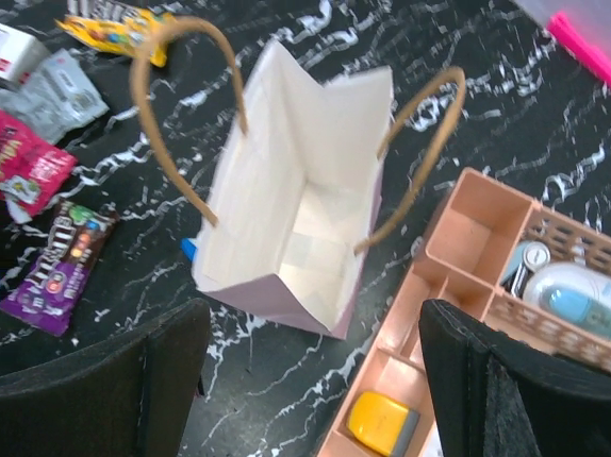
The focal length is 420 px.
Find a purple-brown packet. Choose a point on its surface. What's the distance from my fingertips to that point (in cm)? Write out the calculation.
Where the fingertips would meet: at (315, 306), depth ≈ 14.9 cm
Purple-brown packet: at (43, 302), depth ≈ 38.7 cm
Forward = object depth - fingertip depth = 38.7 - 14.9 = 23.8 cm
Right of the fingertips ≈ -26.8 cm
Down from the fingertips ≈ 2.4 cm
Straight-line distance = √(forward² + right² + down²) = √(23.8² + (-26.8)² + 2.4²) = 35.9 cm
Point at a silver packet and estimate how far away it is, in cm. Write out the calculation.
Location: (56, 101)
Edge pixels: (21, 121), (88, 77)
Size in the image = √((88 - 21)² + (121 - 77)²) = 80 px
True size ≈ 8.0 cm
Distance from the camera = focal length · true size / size in the image = 420 · 8.0 / 80 = 42.0 cm
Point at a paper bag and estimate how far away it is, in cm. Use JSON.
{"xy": [289, 212], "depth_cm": 39.9}
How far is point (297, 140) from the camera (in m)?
0.335
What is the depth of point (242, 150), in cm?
23.4
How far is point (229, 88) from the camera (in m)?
0.456
